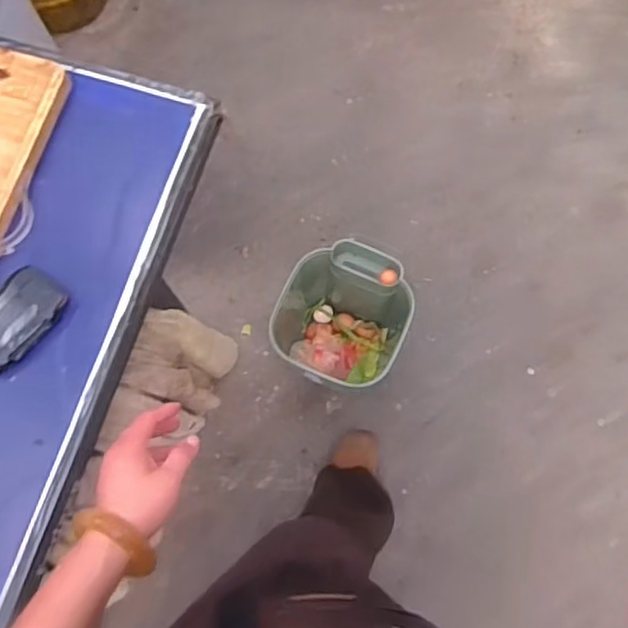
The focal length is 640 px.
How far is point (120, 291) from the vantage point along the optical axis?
2.567ft

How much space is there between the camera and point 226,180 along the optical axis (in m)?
1.713

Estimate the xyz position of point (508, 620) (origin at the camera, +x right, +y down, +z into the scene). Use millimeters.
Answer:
(427, 672, 1378)

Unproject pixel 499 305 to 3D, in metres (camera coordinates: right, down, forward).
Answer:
(0.456, -0.020, 1.546)

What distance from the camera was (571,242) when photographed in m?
1.580

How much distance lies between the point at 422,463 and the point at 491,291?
452 millimetres

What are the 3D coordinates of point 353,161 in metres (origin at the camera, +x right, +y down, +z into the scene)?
(0.104, -0.398, 1.663)

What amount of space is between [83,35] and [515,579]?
5.668 feet

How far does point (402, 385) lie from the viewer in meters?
1.488

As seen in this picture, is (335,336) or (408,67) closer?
(335,336)

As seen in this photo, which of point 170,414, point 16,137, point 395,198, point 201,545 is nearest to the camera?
point 170,414

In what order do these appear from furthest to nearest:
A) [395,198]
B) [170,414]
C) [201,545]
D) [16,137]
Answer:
[395,198]
[201,545]
[16,137]
[170,414]

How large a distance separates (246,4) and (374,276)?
1.009m

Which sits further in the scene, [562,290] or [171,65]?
[171,65]

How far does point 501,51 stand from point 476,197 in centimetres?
44.8

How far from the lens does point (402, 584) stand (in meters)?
1.405

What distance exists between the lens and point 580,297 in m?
1.546

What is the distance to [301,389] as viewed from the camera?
151.9cm

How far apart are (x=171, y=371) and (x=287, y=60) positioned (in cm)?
107.1

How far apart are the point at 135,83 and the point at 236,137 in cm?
93.2

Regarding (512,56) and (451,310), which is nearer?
(451,310)

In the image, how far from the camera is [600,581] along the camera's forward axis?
1.369 m

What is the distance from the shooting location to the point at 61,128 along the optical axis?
32.67 inches
